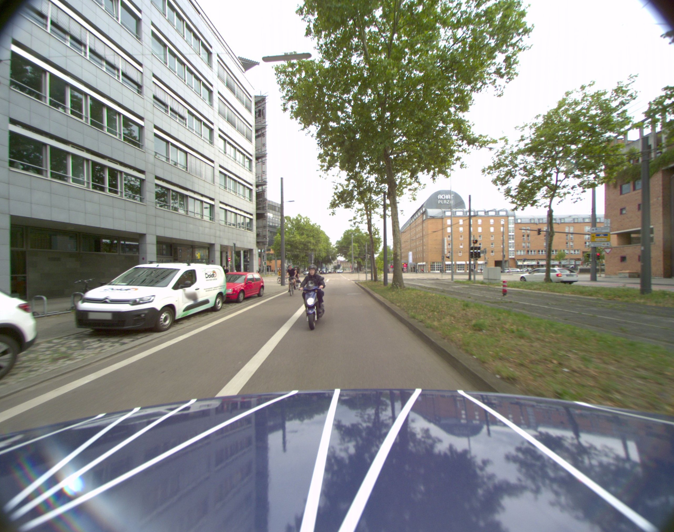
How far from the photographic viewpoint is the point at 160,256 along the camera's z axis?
60.4 feet

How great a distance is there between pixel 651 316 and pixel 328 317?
33.2 feet

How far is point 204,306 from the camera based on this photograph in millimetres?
8027

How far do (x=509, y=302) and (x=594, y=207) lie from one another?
2953 centimetres

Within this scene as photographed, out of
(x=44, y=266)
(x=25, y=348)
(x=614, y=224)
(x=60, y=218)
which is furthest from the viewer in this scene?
(x=614, y=224)

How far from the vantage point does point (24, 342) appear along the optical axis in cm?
379

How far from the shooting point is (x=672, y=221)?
27.1 meters

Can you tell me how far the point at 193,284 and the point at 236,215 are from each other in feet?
58.5

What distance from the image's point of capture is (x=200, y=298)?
7870 millimetres

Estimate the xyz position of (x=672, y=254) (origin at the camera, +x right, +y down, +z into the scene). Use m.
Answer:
(38.13, -1.31, 27.08)

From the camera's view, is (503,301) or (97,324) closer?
(97,324)

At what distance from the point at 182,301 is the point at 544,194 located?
25.0 meters

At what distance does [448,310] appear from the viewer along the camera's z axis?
7651 millimetres

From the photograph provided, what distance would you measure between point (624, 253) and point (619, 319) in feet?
132

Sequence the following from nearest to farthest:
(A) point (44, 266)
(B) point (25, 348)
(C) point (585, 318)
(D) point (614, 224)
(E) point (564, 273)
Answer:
1. (B) point (25, 348)
2. (C) point (585, 318)
3. (A) point (44, 266)
4. (E) point (564, 273)
5. (D) point (614, 224)

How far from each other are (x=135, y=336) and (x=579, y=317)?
40.7 ft

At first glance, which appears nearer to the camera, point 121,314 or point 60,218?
point 121,314

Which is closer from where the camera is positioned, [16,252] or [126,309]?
[126,309]

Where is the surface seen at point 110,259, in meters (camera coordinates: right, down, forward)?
(-14.22, -0.40, 15.09)

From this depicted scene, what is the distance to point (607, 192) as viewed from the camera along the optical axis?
35152 millimetres

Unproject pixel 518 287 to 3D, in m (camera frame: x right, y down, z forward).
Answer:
(13.07, 1.55, 17.22)

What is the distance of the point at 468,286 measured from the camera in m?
20.5

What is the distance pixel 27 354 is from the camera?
3.86 metres
